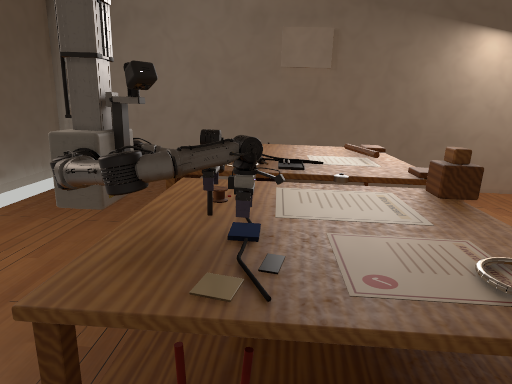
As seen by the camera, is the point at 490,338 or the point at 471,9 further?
the point at 471,9

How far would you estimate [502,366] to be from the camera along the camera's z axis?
150.1cm

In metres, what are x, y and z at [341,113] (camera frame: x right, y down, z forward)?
(1.435, -1.318, 5.681)

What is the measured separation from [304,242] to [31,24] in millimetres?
6039

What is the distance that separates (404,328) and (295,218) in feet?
2.859

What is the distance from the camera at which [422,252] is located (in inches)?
52.76

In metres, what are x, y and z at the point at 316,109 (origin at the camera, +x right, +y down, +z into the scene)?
(1.017, -1.387, 5.691)

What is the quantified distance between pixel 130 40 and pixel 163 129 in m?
1.524

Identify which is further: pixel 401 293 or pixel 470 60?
pixel 470 60

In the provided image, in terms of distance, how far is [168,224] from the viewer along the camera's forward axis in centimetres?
156.1

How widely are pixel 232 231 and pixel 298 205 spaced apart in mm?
592

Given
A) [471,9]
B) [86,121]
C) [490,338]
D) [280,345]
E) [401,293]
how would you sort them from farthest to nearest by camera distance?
[471,9] > [280,345] > [86,121] > [401,293] > [490,338]

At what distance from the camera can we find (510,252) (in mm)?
1376

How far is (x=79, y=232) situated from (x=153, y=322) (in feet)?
10.041

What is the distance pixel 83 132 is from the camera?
3.779ft

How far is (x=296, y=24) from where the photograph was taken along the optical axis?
212.16 inches

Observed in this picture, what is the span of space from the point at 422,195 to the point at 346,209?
71.5 centimetres

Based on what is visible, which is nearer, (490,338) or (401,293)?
(490,338)

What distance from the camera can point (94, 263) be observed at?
3.829ft

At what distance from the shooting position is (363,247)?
136.9cm

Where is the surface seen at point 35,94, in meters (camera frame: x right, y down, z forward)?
(-3.534, -1.563, 5.425)

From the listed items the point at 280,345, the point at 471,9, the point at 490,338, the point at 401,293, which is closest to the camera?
the point at 490,338

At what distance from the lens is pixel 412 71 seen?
5.448 m
